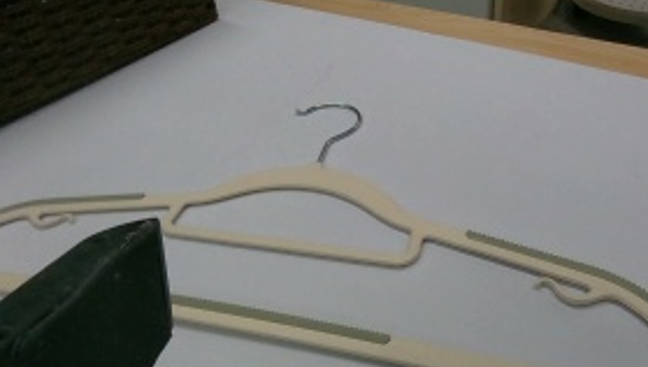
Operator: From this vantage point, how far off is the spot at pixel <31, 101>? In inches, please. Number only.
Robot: 17
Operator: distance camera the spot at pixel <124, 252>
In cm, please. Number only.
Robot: 8
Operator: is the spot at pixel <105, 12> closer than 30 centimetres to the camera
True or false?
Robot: false
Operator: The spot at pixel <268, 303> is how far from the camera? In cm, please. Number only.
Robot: 25
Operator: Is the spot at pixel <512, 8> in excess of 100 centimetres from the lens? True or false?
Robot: true
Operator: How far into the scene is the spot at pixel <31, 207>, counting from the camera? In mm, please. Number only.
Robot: 337
